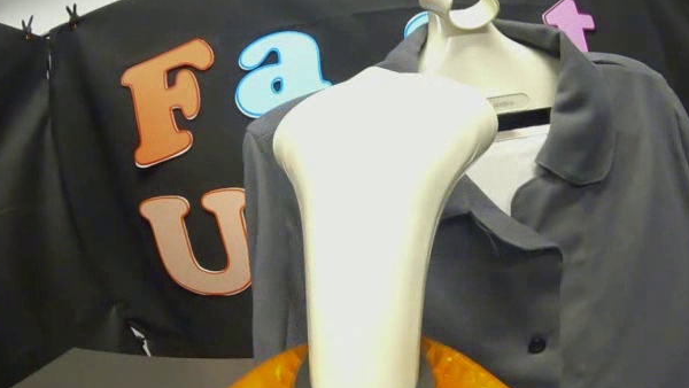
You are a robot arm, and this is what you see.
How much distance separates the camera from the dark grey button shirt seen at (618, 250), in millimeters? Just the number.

247

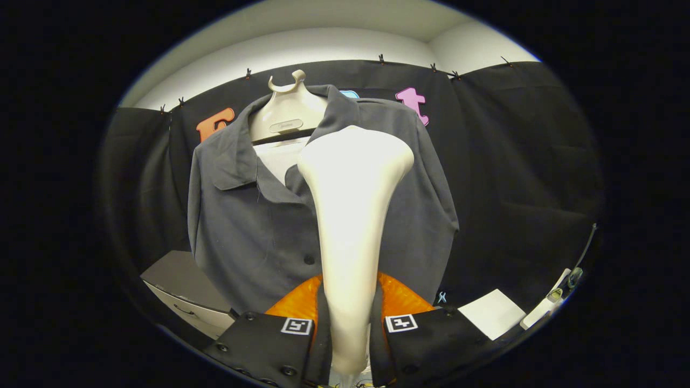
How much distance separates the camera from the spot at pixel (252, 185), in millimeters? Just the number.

225

